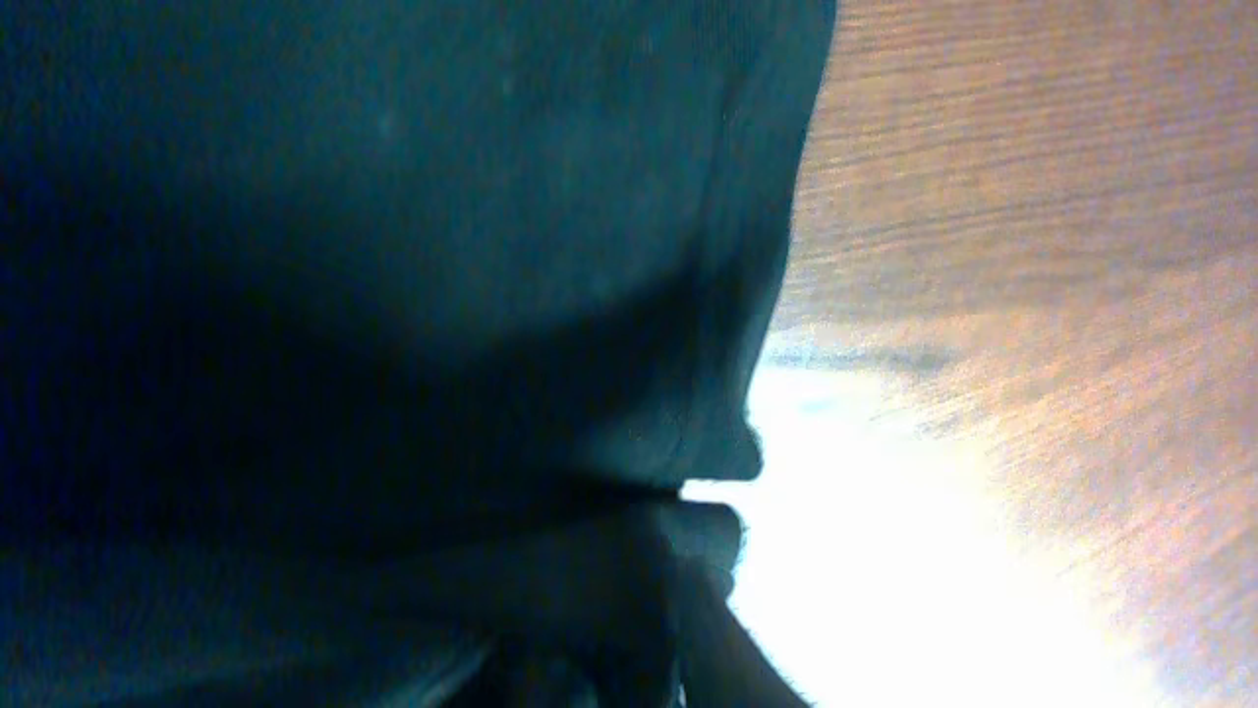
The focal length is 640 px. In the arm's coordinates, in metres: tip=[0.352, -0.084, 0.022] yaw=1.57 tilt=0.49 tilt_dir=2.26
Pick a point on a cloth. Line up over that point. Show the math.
Cloth: pixel (396, 225)
Going straight down, the gripper lands at: (563, 516)
Gap right in the image ≈ -0.029 m
Gap up in the image ≈ 0.054 m
Image right, in the arm's axes = (cos(yaw), sin(yaw)) = (cos(1.57), sin(1.57)) = (0.001, 1.000)
Image up, in the arm's axes = (-sin(yaw), cos(yaw)) = (-1.000, 0.001)
Move = gap right · image right + gap up · image up = -0.029 · (0.001, 1.000) + 0.054 · (-1.000, 0.001) = (-0.054, -0.029) m
Goal = tip + move = (0.352, -0.084) + (-0.054, -0.029) = (0.298, -0.113) m
Distance to move = √((-0.054)² + (-0.029)²) = 0.061 m
Already lined up (within 0.02 m)? 0.061 ≥ 0.02, so no
